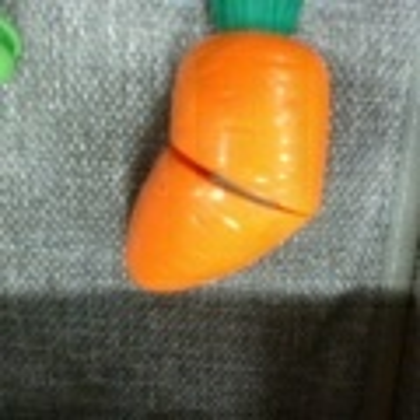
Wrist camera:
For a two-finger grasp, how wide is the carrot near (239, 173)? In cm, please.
~3.3cm

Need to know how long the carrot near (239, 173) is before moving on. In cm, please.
~5.5cm

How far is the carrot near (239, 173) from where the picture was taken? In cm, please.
~10.5cm

